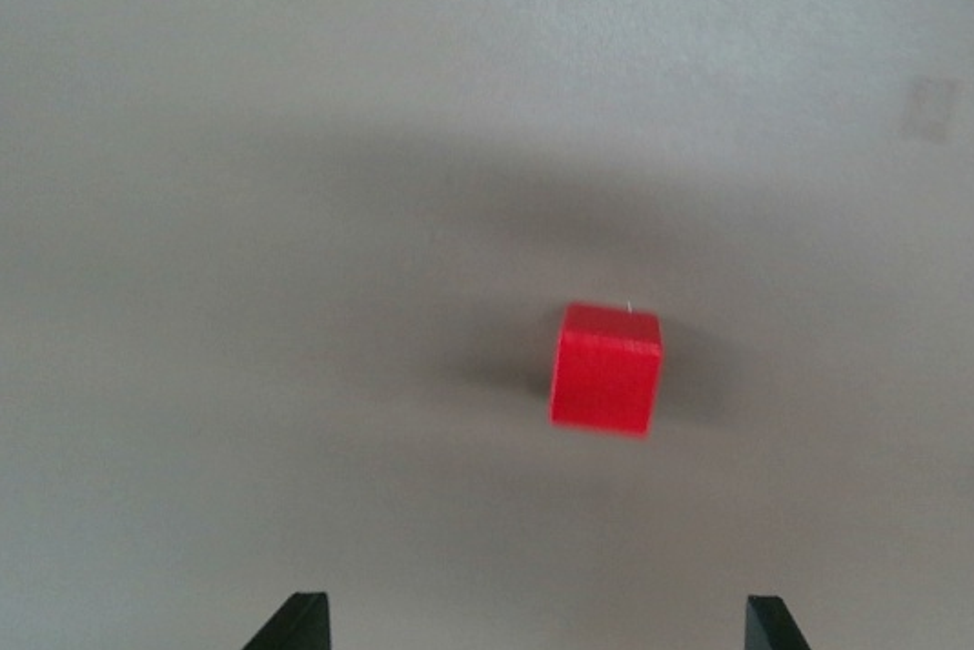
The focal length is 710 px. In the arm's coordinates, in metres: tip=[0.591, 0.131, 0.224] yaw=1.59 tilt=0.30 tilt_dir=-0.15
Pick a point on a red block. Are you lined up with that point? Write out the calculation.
Red block: at (608, 354)
Going straight down, the gripper lands at: (580, 335)
Error right in the picture: about 0.013 m
Error up in the picture: about -0.008 m
Picture right, in the arm's axes = (cos(yaw), sin(yaw)) = (cos(1.59), sin(1.59)) = (-0.019, 1.000)
Picture up, in the arm's axes = (-sin(yaw), cos(yaw)) = (-1.000, -0.019)
Move = error right * picture right + error up * picture up = 0.013 * (-0.019, 1.000) + (-0.008) * (-1.000, -0.019) = (0.008, 0.013) m
Target = tip + move = (0.591, 0.131) + (0.008, 0.013) = (0.599, 0.144) m
Length of the move = sqrt(0.008^2 + 0.013^2) = 0.015 m
Lined up (within 0.02 m)? 0.015 < 0.02, so yes
